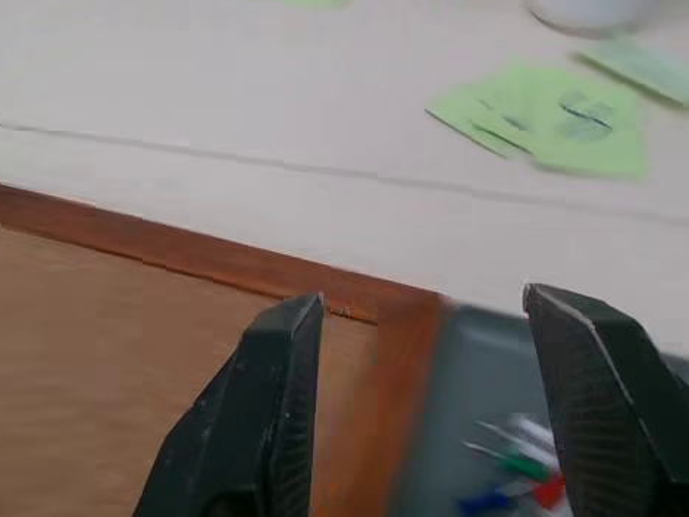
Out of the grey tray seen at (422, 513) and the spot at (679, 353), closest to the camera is the grey tray seen at (422, 513).
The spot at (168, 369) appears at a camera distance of 17.2 cm.
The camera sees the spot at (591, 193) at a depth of 24.3 cm.
